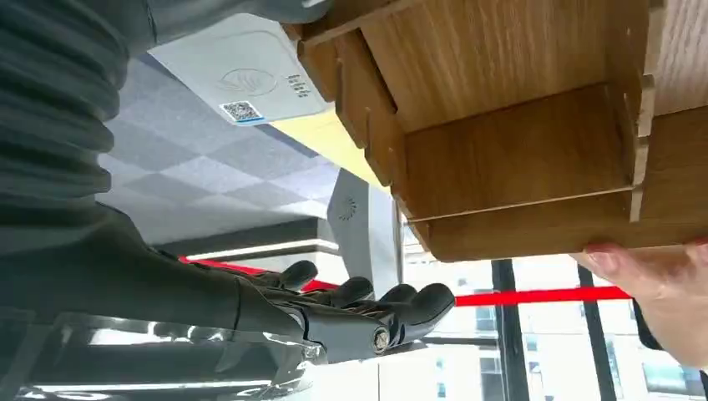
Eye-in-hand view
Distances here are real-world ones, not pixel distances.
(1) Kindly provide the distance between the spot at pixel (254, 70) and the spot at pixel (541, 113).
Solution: Close to 15.9 cm.
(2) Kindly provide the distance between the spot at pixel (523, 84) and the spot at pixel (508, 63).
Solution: Close to 1.8 cm.
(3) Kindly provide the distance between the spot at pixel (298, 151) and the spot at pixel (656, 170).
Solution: Close to 184.5 cm.
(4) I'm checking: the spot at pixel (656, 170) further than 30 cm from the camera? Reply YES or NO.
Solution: NO
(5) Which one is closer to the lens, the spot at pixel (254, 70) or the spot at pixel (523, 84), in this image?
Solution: Going with the spot at pixel (523, 84).
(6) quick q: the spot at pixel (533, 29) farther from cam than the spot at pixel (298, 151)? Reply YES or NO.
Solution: NO
